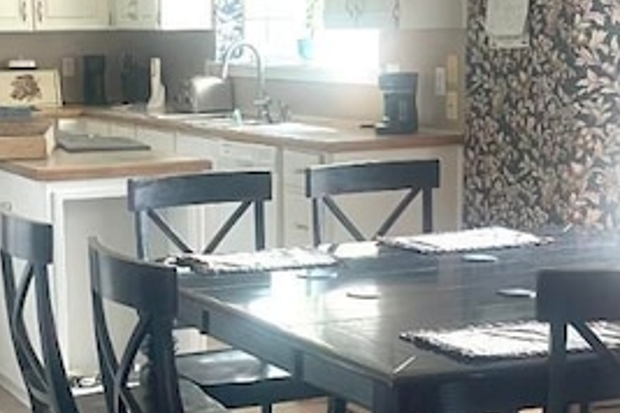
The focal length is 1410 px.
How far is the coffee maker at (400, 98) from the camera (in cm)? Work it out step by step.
Edges: (398, 70), (398, 134)
Real span: about 26.1 cm
Span in pixels = 134 - 70 = 64 px
Distance = focal length * real span / span in pixels = 1410 * 26.1 / 64 = 575.0 cm
